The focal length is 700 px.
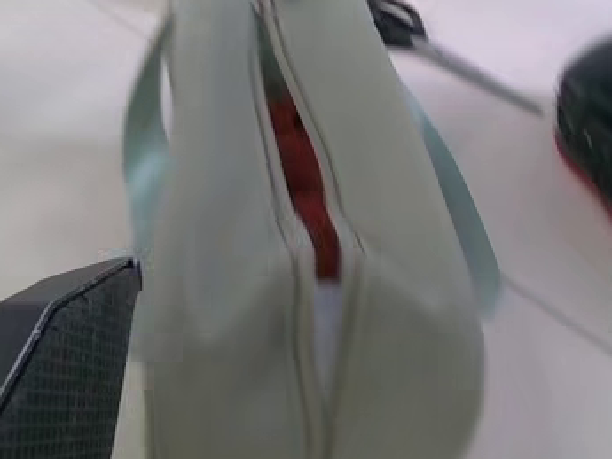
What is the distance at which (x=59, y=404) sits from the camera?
0.072 meters

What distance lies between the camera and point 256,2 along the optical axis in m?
0.256

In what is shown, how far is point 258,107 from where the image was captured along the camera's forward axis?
213 mm

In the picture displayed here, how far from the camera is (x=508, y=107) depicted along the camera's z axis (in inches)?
19.46

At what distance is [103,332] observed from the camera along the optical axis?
8.6cm

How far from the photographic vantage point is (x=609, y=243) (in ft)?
1.339

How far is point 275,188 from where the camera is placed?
167 millimetres

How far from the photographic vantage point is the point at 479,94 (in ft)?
1.649

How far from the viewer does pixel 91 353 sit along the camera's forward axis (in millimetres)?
82
